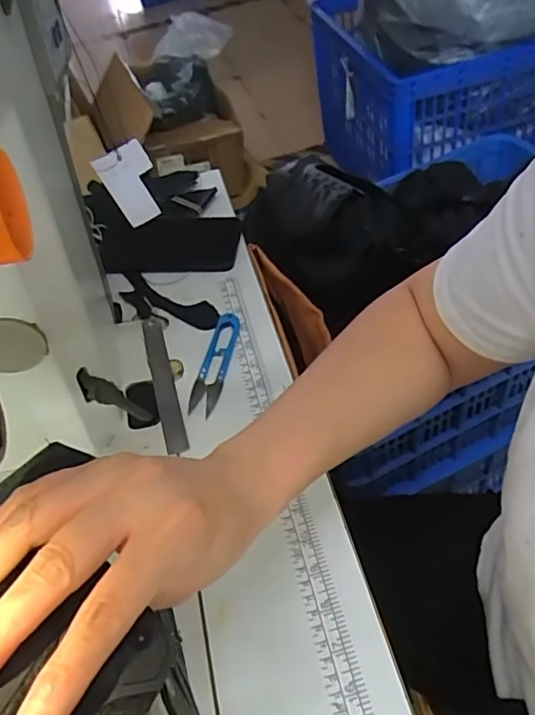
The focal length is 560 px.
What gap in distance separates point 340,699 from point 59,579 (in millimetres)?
217

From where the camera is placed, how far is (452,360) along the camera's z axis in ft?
1.368

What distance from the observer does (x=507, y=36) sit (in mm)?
1342

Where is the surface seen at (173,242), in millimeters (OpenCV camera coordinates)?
(-113, -138, 676)

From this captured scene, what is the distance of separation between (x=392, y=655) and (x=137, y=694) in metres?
0.203

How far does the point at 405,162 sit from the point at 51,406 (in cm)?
141.8

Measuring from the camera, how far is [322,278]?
2.107 feet

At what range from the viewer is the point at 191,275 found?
615mm

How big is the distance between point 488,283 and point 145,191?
26.4 centimetres

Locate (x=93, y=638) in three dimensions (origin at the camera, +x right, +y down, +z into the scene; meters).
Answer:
(-0.062, 0.099, 0.199)

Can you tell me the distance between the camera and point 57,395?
1.360ft

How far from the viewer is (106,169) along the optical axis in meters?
0.408

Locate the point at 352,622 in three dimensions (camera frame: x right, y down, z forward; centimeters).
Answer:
(5.5, 17.3, 36.4)

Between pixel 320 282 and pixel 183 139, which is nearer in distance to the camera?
pixel 320 282

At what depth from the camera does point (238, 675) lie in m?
0.352

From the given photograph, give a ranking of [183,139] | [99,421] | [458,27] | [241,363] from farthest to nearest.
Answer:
[183,139] → [458,27] → [241,363] → [99,421]

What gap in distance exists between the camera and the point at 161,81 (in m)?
1.617

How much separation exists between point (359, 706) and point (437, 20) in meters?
1.430

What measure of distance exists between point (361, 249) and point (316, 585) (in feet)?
1.287

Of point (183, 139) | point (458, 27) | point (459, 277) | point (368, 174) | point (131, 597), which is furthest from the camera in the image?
point (368, 174)

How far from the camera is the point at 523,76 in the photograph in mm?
1446

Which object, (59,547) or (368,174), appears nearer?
(59,547)

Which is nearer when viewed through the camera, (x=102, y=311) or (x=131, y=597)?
(x=131, y=597)
